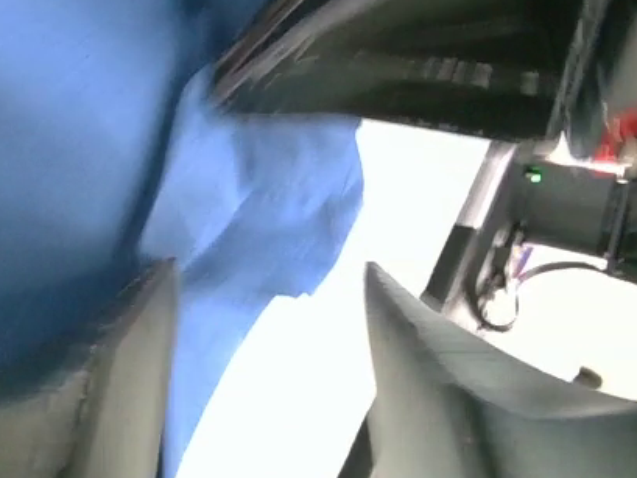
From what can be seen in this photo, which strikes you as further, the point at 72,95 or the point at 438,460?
the point at 72,95

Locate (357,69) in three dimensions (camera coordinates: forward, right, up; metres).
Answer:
(0.137, 0.009, 0.039)

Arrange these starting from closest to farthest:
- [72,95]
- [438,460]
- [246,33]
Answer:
[438,460], [72,95], [246,33]

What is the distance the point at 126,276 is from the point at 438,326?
0.08m

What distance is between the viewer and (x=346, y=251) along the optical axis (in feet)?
0.83

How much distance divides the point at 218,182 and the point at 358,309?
0.13 metres

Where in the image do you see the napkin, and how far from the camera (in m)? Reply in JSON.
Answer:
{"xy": [63, 58], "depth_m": 0.118}

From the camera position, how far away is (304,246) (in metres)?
0.20

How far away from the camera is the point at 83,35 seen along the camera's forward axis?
0.395 ft

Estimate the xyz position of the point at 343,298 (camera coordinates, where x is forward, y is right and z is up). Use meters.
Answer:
(0.262, 0.010, -0.025)

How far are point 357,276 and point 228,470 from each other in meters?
0.10

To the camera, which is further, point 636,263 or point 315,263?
point 636,263

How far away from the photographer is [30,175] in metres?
0.12

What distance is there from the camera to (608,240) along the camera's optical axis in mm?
421

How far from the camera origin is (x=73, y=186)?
5.01 inches

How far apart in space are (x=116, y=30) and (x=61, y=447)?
0.303 feet

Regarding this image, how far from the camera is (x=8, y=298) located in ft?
0.39

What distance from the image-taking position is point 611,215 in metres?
0.42
